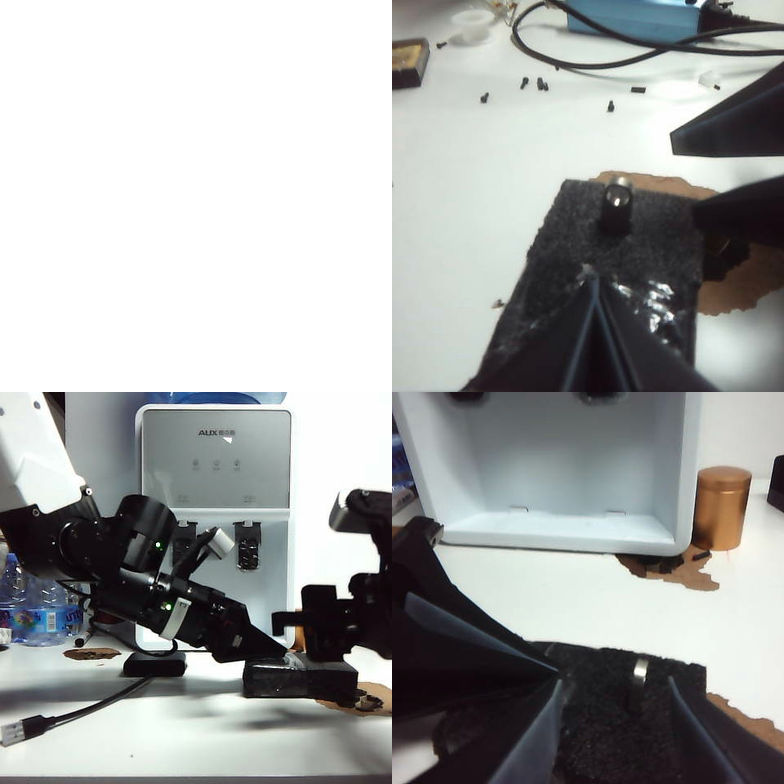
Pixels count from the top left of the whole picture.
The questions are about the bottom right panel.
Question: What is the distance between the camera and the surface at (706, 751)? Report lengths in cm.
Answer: 7.4 cm

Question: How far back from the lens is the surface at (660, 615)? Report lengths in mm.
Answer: 254 mm

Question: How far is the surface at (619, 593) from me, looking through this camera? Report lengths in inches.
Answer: 10.9 in

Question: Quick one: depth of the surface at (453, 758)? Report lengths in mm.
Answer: 75 mm

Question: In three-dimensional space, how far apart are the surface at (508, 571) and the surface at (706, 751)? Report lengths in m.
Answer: 0.259 m

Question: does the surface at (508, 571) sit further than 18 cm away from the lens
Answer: yes

